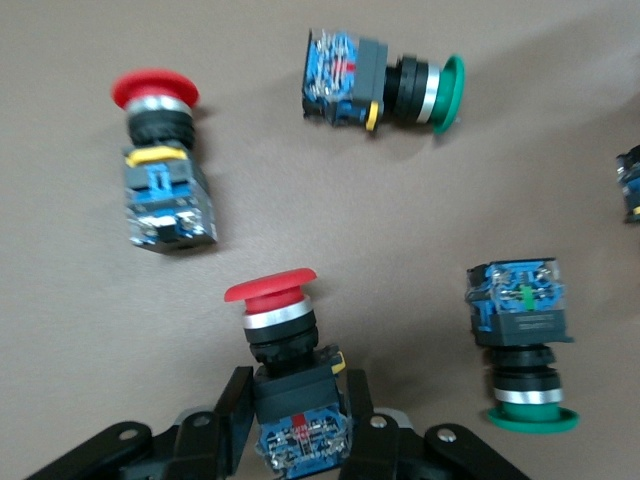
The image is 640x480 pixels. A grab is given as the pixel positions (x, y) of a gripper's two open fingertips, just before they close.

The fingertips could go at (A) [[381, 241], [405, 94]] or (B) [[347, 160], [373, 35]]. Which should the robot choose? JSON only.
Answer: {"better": "B", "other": "finger_hits_object"}

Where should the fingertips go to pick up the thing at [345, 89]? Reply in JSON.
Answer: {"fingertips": [[337, 144], [433, 53]]}

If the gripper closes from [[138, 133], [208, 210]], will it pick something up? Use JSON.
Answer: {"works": false, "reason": "too_narrow"}

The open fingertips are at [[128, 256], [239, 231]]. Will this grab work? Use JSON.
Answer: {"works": true}

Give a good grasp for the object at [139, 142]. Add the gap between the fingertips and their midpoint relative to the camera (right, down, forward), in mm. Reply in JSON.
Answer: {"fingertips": [[118, 182], [226, 162]], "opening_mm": 52, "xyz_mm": [-73, -35, 189]}

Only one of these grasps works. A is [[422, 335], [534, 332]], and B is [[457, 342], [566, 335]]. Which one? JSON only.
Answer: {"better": "B", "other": "finger_hits_object"}

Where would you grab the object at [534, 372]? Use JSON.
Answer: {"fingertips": [[446, 343], [573, 316]]}

